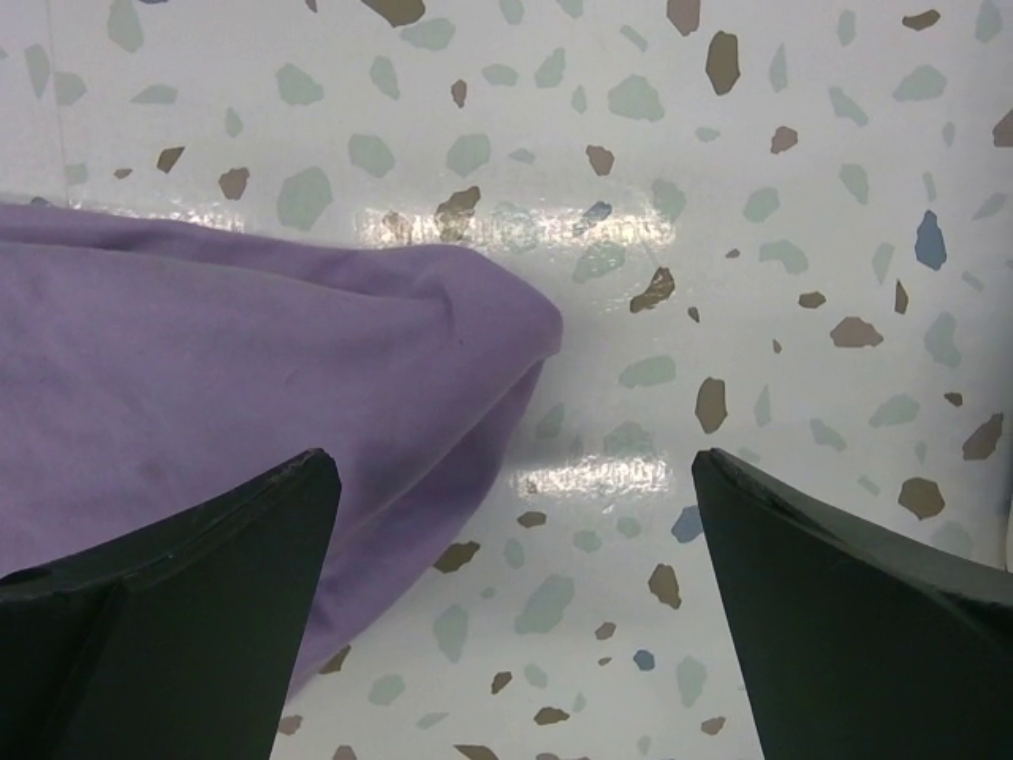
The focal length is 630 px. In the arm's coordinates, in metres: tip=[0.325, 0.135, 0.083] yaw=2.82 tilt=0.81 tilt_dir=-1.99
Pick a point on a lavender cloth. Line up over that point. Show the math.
Lavender cloth: at (178, 355)
Spot straight below the gripper: (501, 439)
Error right in the image ~ -0.088 m
Error up in the image ~ 0.026 m
Image right, in the arm's axes = (cos(yaw), sin(yaw)) = (cos(2.82), sin(2.82)) = (-0.949, 0.316)
Image up, in the arm's axes = (-sin(yaw), cos(yaw)) = (-0.316, -0.949)
Move = error right * image right + error up * image up = -0.088 * (-0.949, 0.316) + 0.026 * (-0.316, -0.949) = (0.075, -0.052) m
New position = tip + move = (0.325, 0.135) + (0.075, -0.052) = (0.400, 0.083) m
Length of the move = sqrt(0.075**2 + (-0.052)**2) = 0.091 m
Lined up before moving (within 0.02 m)? 0.091 >= 0.02, so no
